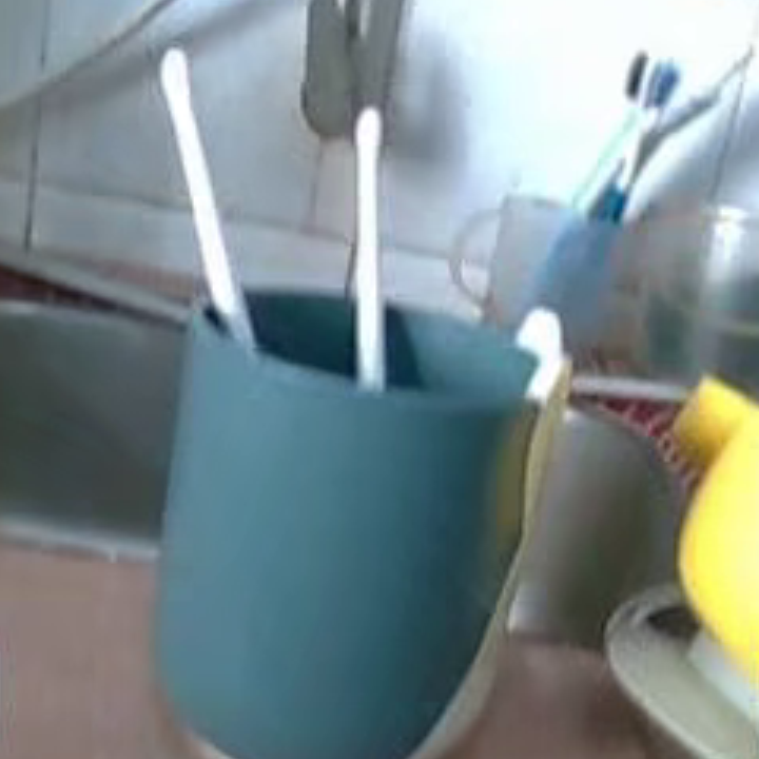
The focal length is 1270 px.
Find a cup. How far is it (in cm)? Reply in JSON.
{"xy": [346, 520], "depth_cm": 23.4}
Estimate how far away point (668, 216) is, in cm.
63.3
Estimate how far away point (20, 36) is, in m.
0.705
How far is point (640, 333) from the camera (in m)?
0.653
